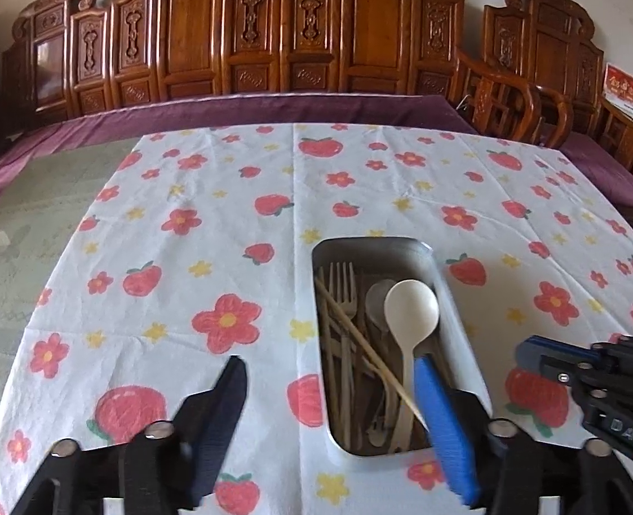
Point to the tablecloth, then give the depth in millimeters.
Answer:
(220,240), 414 millimeters

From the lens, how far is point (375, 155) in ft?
1.909

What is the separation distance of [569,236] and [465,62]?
3.004 ft

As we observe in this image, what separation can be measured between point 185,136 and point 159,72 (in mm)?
761

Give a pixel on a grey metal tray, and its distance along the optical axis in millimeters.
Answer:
(451, 302), 284 millimeters

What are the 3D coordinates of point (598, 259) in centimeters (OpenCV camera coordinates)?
(44.4, -0.3, 41.4)

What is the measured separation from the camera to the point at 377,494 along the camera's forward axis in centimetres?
21.4

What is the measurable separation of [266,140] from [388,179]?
0.243 m

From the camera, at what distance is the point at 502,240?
0.433 m

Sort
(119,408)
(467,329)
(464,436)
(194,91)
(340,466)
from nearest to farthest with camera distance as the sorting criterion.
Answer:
(464,436), (340,466), (119,408), (467,329), (194,91)

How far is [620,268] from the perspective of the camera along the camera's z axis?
403mm

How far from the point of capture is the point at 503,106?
85.7 centimetres

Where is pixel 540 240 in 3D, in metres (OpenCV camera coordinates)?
(0.332, -0.030, 0.437)

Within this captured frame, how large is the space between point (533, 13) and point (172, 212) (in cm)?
157.5

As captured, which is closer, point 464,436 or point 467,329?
point 464,436

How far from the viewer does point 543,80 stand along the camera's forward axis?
1.138 meters

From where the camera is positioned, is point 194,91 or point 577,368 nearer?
point 577,368

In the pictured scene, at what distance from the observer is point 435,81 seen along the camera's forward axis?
3.877 ft

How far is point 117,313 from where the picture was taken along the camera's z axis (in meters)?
0.328

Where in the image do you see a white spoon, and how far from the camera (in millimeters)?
(411, 311), 312 millimeters
